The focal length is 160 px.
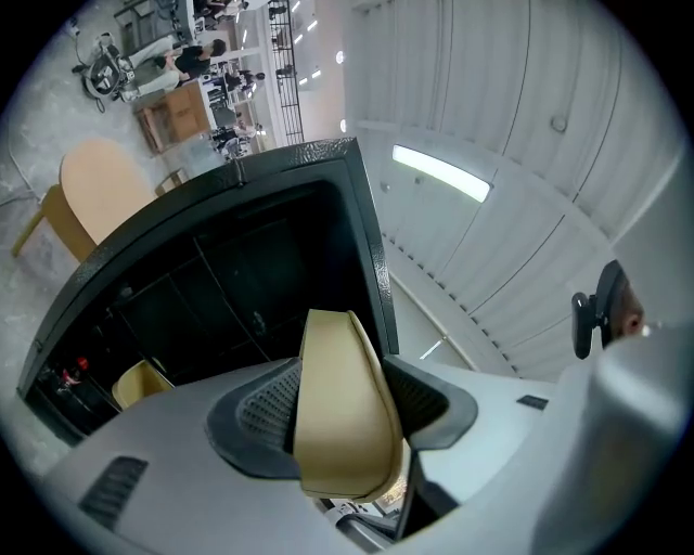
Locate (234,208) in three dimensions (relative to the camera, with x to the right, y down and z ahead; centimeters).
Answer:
(-8.2, -5.0, 10.3)

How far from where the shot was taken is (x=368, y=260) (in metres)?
0.157

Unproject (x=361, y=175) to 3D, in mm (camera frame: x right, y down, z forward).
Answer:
(14, -90, 130)

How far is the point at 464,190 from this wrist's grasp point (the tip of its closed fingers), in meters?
1.619

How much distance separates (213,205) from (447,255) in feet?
7.600

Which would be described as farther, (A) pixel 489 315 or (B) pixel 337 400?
(A) pixel 489 315

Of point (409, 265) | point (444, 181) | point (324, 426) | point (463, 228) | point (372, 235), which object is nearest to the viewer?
point (324, 426)

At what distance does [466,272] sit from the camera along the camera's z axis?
5.705ft

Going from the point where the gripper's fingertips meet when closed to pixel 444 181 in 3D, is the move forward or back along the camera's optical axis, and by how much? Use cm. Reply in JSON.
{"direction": "forward", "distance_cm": 113.7}

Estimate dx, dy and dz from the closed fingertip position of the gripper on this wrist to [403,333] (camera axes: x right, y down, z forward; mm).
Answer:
(757, 690, 1892)

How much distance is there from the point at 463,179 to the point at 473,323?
1788mm

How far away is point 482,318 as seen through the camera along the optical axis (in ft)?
5.674

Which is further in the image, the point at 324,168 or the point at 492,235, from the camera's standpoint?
the point at 492,235

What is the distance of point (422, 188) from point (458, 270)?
1135 mm

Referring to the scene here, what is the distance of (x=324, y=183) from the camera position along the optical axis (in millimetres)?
127

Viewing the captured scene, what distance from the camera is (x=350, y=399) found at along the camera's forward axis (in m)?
0.078

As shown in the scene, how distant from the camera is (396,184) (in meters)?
2.122

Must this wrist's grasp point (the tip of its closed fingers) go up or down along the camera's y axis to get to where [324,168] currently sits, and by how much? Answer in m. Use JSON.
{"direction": "up", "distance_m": 0.141}

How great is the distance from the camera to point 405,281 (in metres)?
2.337

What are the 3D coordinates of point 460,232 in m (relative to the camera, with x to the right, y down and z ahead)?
(1.315, -0.504, 1.613)

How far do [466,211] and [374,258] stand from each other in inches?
75.41

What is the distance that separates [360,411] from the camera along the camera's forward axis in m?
0.071

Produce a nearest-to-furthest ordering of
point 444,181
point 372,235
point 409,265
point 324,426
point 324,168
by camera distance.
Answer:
point 324,426 → point 324,168 → point 372,235 → point 444,181 → point 409,265

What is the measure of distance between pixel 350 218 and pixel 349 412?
139 millimetres

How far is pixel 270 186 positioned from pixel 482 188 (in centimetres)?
155.8

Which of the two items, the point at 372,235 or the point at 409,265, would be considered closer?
the point at 372,235

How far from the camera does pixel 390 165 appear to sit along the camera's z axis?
2.013 meters
